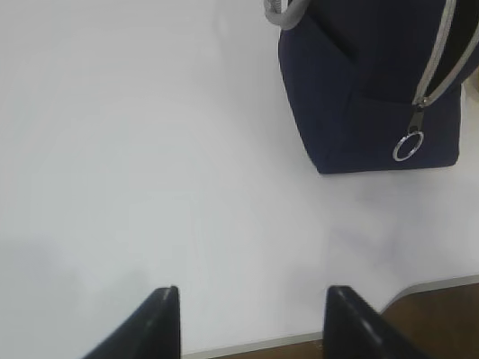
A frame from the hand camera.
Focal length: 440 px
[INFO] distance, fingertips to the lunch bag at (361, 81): 26.5 cm
